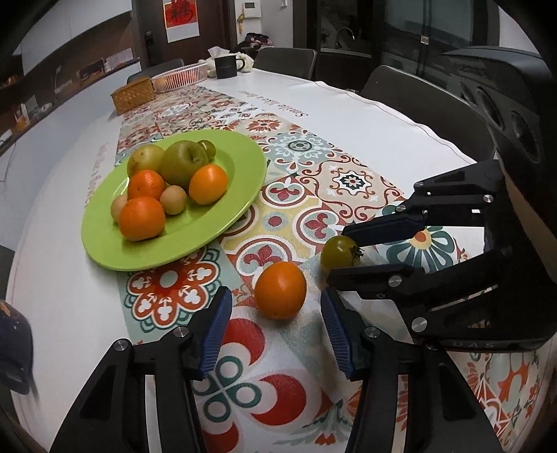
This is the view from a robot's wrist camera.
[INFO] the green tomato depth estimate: 13.1 cm
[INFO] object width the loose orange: 3.1 cm
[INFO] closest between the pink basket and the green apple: the green apple
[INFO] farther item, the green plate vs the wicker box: the wicker box
